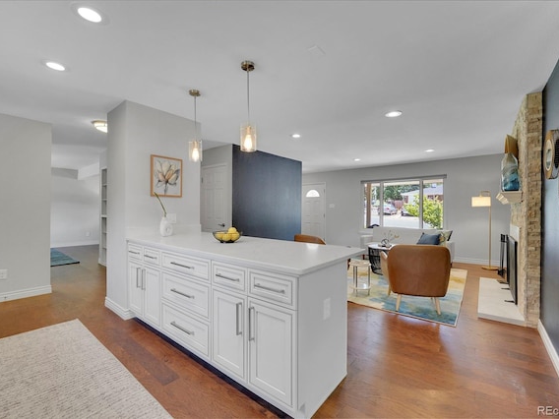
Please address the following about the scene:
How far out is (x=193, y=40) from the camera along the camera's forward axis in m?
1.96

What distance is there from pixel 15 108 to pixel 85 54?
6.90 feet

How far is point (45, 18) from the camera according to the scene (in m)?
1.77

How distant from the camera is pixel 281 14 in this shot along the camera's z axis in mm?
1672

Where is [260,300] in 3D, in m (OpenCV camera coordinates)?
(-0.12, 0.57, 1.66)

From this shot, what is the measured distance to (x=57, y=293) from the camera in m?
3.96

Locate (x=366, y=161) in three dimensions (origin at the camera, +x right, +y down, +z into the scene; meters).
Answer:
(2.22, -1.21, 6.68)

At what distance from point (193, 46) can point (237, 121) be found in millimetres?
1742

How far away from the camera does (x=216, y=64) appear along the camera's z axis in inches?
89.6

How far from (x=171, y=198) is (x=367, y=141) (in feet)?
11.0

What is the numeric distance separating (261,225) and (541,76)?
4.63 m

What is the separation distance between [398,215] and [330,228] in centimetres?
210

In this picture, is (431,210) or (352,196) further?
(352,196)

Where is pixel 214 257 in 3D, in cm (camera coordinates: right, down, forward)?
(-47, 35, 194)

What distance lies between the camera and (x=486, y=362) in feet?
7.08

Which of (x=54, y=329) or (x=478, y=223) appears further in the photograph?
(x=478, y=223)

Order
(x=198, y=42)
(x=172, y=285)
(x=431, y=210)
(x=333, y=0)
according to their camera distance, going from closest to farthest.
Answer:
(x=333, y=0), (x=198, y=42), (x=172, y=285), (x=431, y=210)

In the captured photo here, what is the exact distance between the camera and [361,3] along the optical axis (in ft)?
5.13

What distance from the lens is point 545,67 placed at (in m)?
2.21

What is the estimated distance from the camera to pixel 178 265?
2306 mm

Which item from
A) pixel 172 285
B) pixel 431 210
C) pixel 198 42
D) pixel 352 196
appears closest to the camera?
pixel 198 42

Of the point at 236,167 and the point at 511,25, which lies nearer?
the point at 511,25

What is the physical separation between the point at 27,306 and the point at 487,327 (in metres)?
5.48
